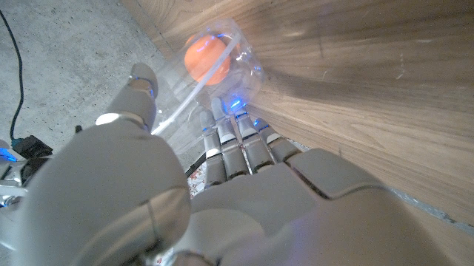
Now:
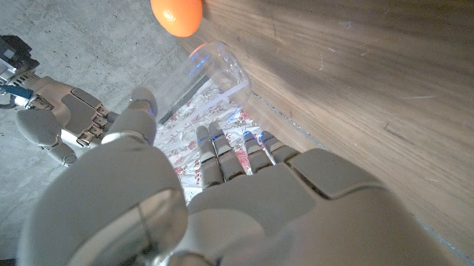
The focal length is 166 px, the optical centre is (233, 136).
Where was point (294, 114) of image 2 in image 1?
[346, 152]
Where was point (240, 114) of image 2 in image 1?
hidden
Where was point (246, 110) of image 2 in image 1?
hidden
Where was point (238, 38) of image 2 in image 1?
[268, 77]
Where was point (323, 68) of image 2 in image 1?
[405, 73]
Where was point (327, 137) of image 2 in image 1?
[409, 178]
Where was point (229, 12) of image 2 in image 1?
[261, 51]
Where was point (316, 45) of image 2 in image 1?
[393, 44]
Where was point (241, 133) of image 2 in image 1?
hidden
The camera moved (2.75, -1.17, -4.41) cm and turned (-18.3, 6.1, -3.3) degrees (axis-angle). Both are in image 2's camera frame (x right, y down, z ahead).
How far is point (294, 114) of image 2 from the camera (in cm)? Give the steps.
Match in image 1: (346, 152)
Lens distortion: small
With the camera's turn undone = (346, 152) rotated by (18.3, -6.1, 3.3) degrees = (324, 105)
Shift in x = 324 - 294 = 30 px
Pixels from centre = 324 - 233 = 91 px
Depth = (focal length · move right - pixels from centre · move ahead) / shift = (166 · 2.75 - 91 · (-4.41)) / 30 = (456.5 - (-401.31)) / 30 = 857.81 / 30 = 28.6 cm
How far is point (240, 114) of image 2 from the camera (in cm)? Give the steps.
Match in image 1: hidden, so can't triangulate
Depth by eye ≈ 72.5 cm
